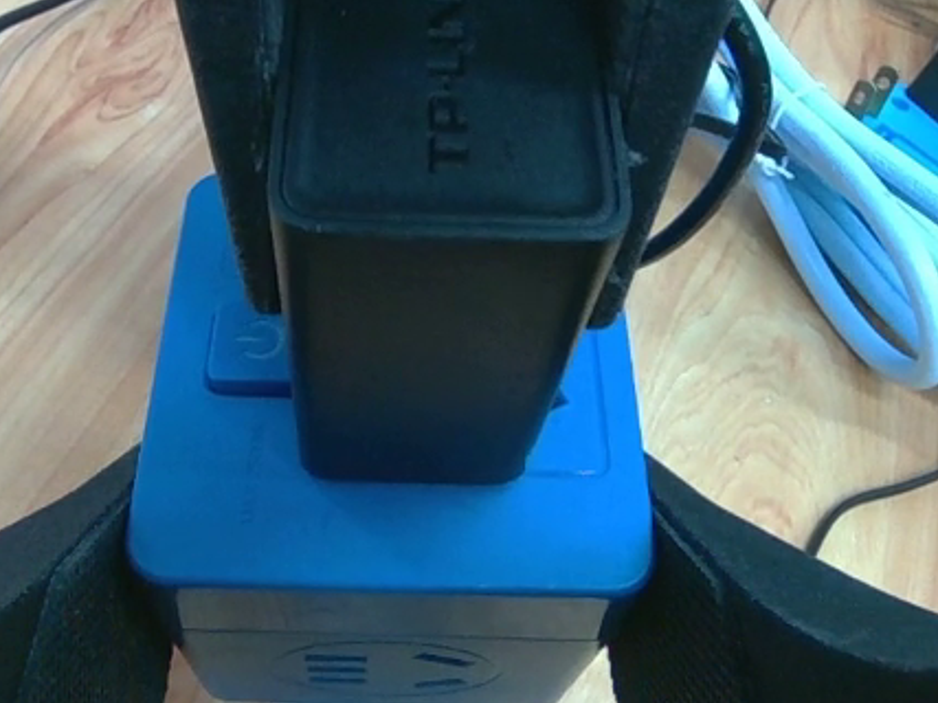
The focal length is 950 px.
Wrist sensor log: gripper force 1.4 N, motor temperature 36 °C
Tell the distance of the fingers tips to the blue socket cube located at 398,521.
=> about 4.7 cm
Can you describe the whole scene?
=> A blue-topped cube with a pale body and socket slots stands on a light wood-grain surface, with a black adapter over it. Dark gripper parts reach in from the top and the lower corners. A bundle of pale cable lies at the right, near another blue object at the edge and some thin black cord.
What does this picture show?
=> A black TP-LINK adapter sits between dark gripper fingers over a blue-topped power socket cube on a wooden surface.
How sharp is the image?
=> Slightly soft and blurry
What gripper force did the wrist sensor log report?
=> The reported gripper force was 1.4 N.
